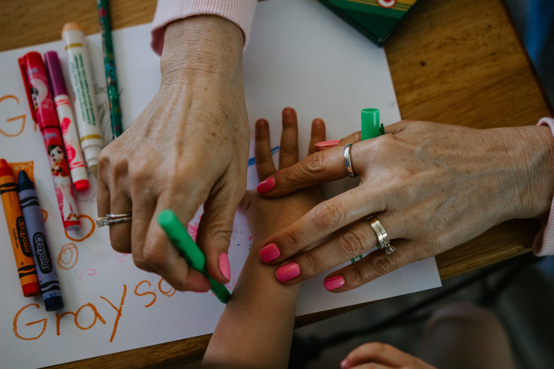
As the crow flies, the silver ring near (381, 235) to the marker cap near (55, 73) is 266 mm.
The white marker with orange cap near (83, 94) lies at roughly 309 mm from the camera.
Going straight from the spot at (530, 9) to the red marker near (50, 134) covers 356 mm.
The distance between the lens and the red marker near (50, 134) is 303 mm.
